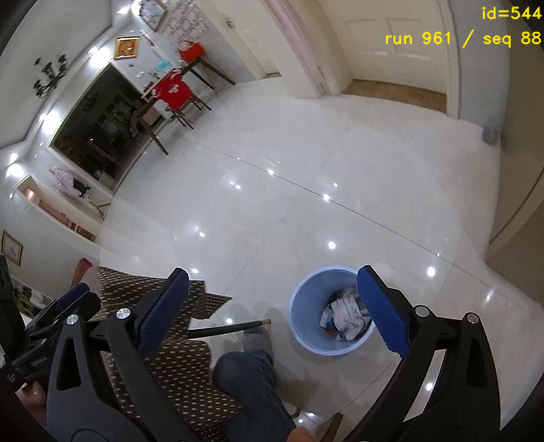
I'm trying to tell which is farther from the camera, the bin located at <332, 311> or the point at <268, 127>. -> the point at <268, 127>
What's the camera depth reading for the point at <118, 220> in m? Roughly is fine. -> about 2.59 m
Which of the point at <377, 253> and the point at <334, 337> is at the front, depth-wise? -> the point at <334, 337>
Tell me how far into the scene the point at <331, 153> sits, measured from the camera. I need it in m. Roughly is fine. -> about 1.12 m
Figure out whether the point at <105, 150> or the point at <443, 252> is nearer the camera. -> the point at <443, 252>
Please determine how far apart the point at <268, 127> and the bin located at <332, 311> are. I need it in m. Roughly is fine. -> about 1.39 m
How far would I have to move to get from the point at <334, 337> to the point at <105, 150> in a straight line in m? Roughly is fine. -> about 5.84 m
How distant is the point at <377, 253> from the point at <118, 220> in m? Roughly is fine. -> about 3.32 m
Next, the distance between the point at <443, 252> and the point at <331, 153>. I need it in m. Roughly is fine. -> about 0.78 m
